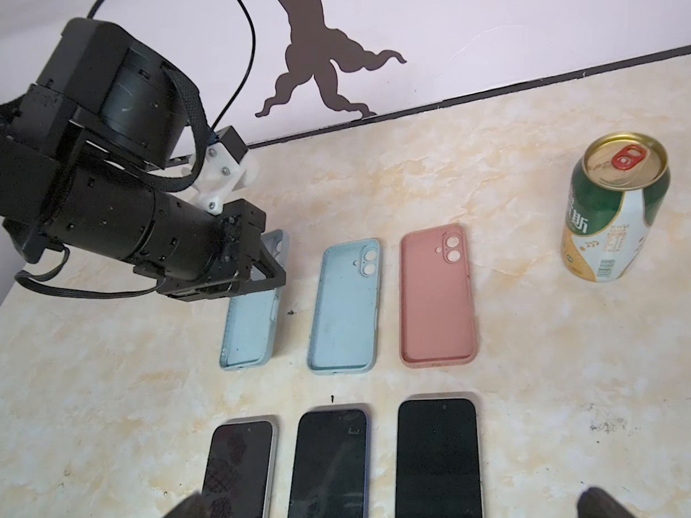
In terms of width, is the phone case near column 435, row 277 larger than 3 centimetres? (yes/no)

Yes

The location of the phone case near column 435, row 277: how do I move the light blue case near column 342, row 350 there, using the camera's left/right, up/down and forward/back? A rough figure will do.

10 centimetres right, 7 centimetres up and 1 centimetre forward

